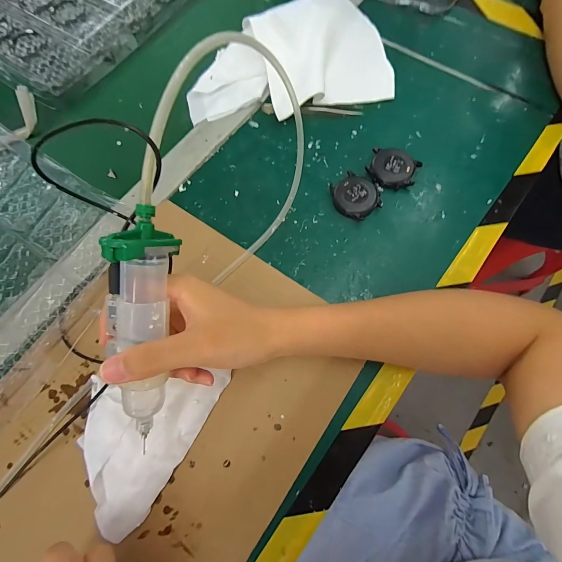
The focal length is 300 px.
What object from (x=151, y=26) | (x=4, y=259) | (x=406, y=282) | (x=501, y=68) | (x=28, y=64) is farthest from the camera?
(x=151, y=26)

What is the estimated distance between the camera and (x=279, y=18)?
366 mm

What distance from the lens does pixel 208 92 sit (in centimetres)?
37.1

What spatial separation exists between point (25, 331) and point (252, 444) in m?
0.237

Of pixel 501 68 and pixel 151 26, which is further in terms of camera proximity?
pixel 151 26

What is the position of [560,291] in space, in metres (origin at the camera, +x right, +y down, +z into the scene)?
(0.958, 0.035, 1.011)

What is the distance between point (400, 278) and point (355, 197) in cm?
9.3

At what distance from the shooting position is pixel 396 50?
370 millimetres

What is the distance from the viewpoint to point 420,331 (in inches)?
8.45

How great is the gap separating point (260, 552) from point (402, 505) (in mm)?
164

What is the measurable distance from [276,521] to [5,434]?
240 mm

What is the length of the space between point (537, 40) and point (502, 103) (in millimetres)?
109

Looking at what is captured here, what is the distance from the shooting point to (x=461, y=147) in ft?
1.068

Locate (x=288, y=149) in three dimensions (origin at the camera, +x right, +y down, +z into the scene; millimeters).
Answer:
(9, -151, 343)

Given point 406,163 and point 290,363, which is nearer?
point 290,363

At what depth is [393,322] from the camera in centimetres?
21.5

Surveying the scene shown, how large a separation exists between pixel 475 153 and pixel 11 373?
509 millimetres

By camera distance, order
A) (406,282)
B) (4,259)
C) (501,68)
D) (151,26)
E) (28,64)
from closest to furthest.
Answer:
1. (406,282)
2. (4,259)
3. (501,68)
4. (28,64)
5. (151,26)

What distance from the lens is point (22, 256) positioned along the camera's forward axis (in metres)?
0.318

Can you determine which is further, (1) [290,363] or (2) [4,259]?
(2) [4,259]

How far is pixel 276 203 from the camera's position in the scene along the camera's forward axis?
0.322 meters

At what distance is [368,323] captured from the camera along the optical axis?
8.56 inches

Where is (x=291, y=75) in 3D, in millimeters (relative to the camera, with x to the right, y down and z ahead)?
(12, -239, 347)
